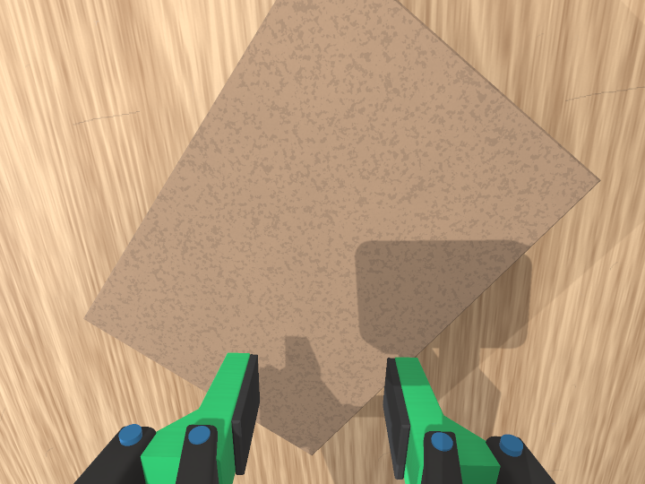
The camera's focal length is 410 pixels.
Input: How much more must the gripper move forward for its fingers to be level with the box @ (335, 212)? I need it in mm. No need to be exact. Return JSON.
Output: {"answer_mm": 53}
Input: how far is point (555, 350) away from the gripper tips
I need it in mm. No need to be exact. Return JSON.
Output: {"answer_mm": 145}
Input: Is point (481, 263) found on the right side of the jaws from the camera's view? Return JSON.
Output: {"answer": true}
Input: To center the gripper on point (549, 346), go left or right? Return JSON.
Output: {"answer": "right"}
